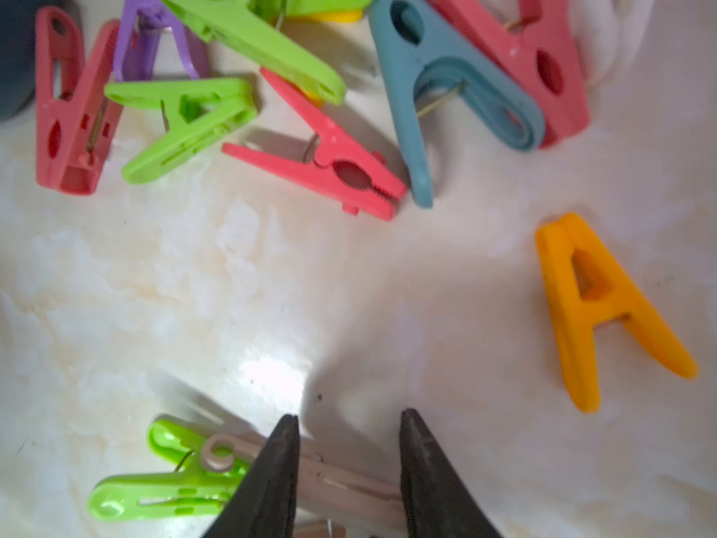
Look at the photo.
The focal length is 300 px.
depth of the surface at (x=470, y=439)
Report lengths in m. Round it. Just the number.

0.10

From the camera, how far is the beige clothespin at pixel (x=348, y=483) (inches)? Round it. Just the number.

4

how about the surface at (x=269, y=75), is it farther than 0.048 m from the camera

yep

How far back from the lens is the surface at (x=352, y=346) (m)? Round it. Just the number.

0.10

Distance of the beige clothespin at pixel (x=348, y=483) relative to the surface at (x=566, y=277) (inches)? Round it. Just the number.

3

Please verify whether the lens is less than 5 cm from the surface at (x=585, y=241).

nope

